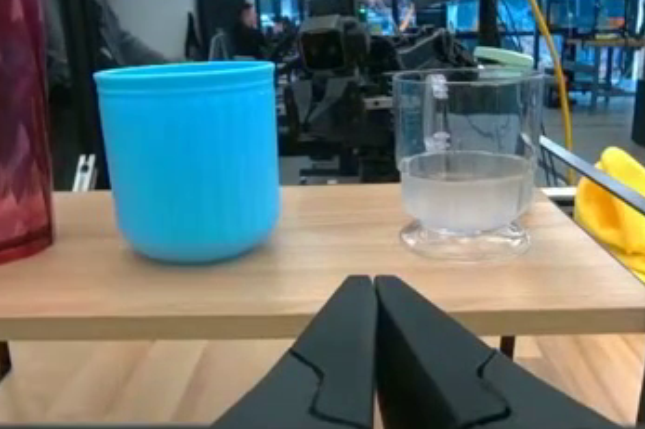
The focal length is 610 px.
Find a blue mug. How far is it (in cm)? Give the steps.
Location: (188, 114)
Endpoints: (109, 167), (278, 158)
Span in pixels = sqrt((278 - 109)^2 + (167 - 158)^2) = 169 px
Physical span ≈ 7.6 cm
Depth = focal length * physical span / span in pixels = 610 * 7.6 / 169 = 27.4 cm
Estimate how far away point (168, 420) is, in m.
0.401
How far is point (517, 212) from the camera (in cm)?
28.8
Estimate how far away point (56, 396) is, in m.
0.429
